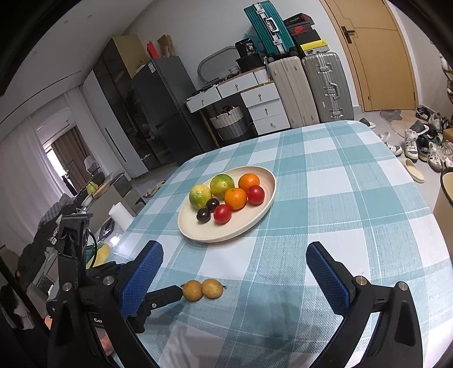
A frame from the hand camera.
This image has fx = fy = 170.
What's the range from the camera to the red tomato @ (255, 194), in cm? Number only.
28
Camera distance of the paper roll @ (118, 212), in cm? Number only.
57
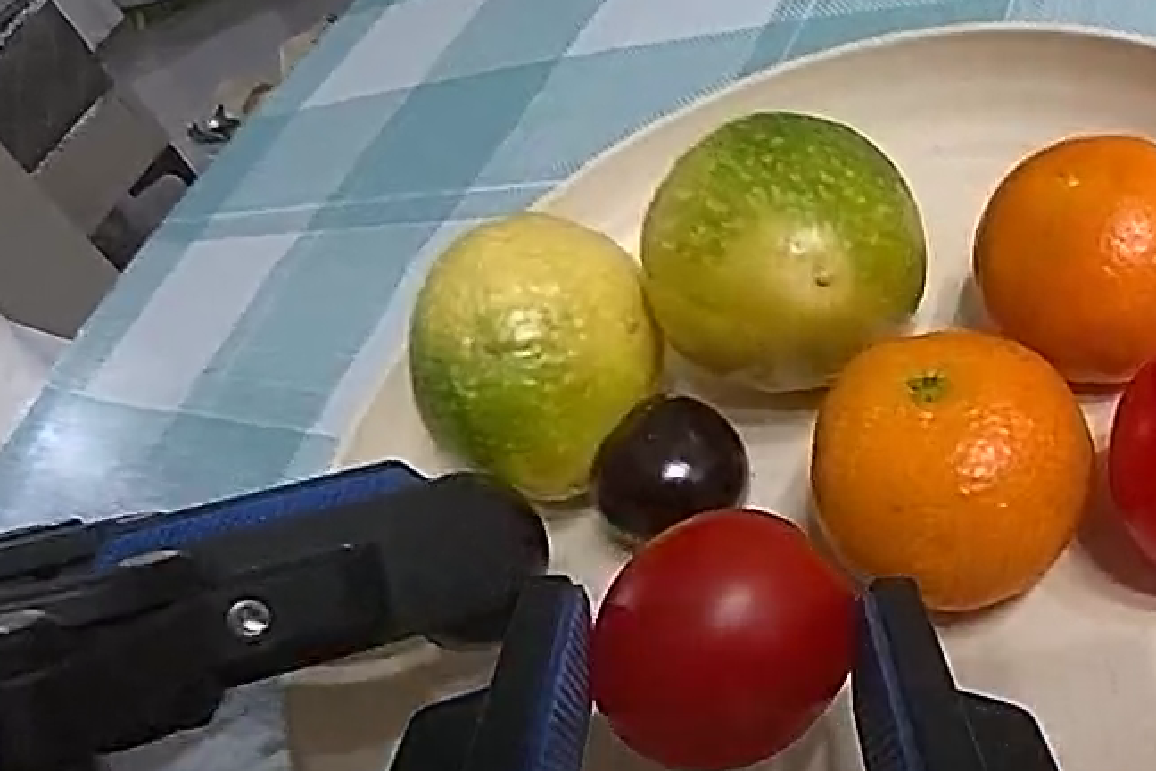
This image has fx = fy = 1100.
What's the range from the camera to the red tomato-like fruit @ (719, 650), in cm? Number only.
11
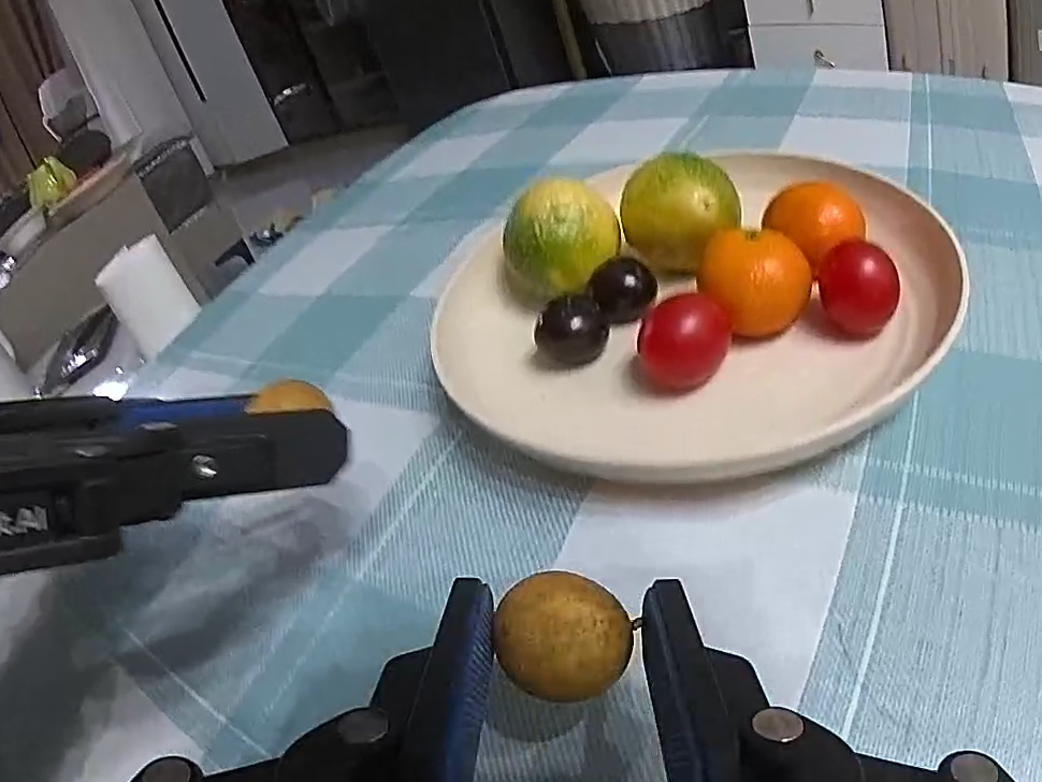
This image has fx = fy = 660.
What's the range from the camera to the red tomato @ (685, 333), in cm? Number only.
20
